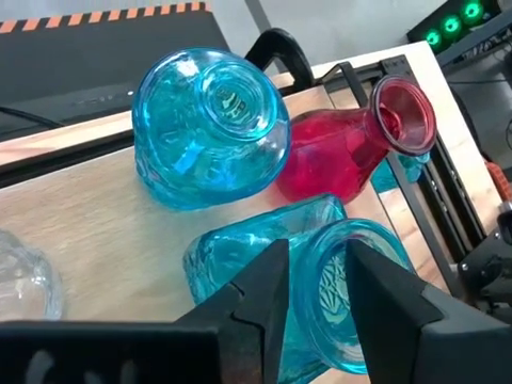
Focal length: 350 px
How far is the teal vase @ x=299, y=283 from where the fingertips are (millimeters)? Approx. 11 millimeters
